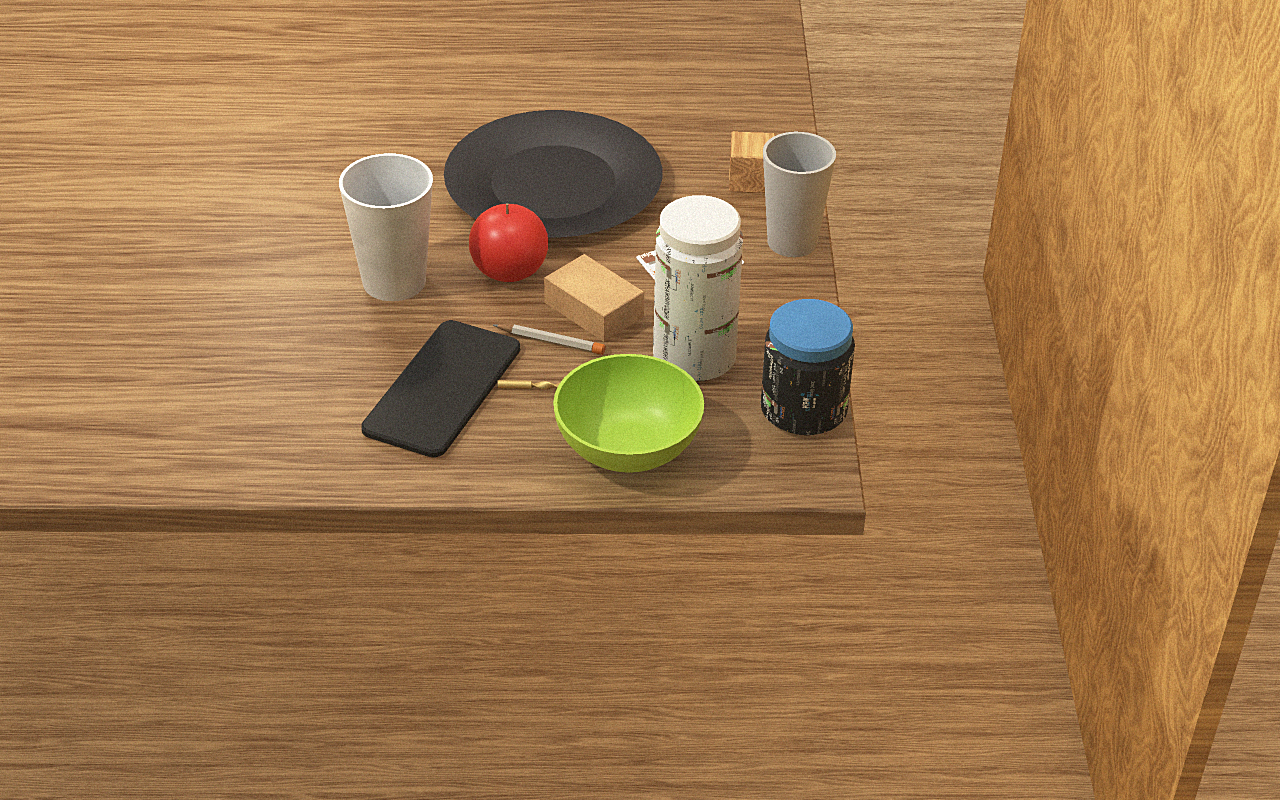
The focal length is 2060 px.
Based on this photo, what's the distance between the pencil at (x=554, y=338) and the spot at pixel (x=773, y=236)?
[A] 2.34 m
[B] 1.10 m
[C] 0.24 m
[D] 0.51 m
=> C
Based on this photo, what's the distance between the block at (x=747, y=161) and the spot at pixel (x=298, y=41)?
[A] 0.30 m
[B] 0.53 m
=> B
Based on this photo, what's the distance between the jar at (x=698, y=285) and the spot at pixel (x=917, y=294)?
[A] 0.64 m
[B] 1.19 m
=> B
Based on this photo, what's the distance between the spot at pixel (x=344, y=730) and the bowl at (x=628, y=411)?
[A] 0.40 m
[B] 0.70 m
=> B
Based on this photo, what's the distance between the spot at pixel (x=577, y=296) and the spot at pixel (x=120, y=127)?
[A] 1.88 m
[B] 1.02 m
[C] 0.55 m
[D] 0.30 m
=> C
